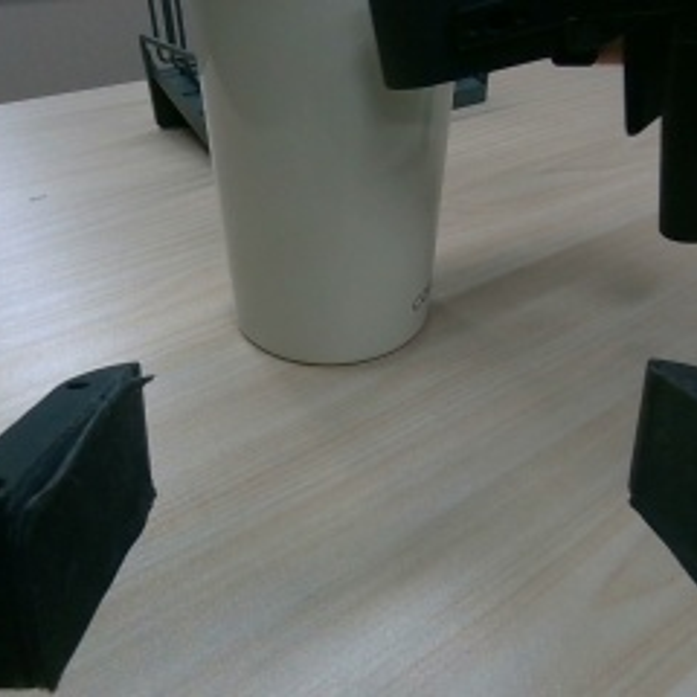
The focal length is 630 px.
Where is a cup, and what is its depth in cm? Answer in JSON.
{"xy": [326, 143], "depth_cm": 19.5}
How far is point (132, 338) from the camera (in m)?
0.257
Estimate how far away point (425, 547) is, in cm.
17.6
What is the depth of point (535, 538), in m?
0.177
